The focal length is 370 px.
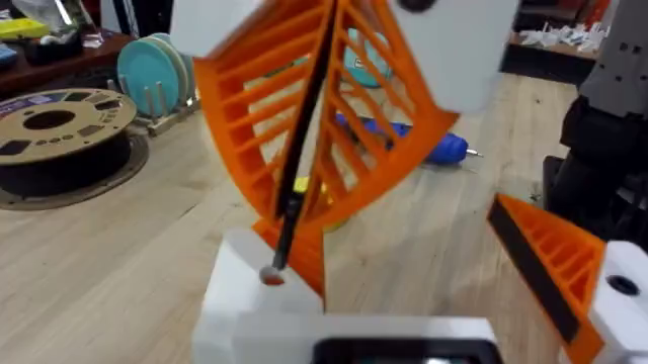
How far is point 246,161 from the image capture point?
0.474 ft

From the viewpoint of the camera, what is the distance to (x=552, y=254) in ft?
0.544

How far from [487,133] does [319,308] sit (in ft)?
1.947

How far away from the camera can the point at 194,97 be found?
63.5 centimetres

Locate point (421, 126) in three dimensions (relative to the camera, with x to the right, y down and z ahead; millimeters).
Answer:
(33, -19, 120)

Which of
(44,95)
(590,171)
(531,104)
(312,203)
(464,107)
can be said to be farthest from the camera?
(531,104)

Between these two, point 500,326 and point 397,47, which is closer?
point 397,47

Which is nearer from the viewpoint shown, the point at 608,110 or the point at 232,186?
the point at 608,110

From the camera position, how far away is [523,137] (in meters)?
0.608

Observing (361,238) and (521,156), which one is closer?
(361,238)

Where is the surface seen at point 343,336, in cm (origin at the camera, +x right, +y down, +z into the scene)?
(0.5, 3.4, 8.3)

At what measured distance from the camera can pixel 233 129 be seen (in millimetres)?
140

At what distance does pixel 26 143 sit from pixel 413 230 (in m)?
0.446

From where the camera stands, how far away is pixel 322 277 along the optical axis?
4.83 inches

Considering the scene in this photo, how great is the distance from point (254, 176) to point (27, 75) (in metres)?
1.210

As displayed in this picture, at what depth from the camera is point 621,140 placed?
345mm

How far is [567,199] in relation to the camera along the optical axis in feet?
1.403

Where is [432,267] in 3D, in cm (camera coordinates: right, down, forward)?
(11.3, 8.3, 37.4)

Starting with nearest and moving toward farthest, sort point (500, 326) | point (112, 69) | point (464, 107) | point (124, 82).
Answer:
point (464, 107) < point (500, 326) < point (124, 82) < point (112, 69)

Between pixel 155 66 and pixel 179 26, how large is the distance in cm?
50.0

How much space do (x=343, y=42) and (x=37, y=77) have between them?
124.1cm

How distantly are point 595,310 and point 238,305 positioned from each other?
12.3cm

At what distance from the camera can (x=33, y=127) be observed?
46.3 centimetres
